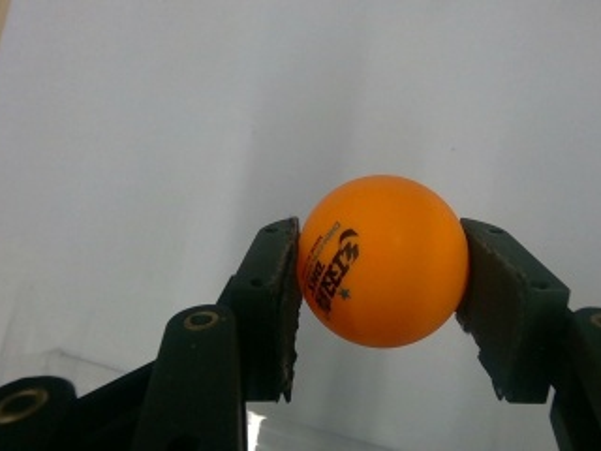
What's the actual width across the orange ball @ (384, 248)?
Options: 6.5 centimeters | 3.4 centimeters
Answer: 3.4 centimeters
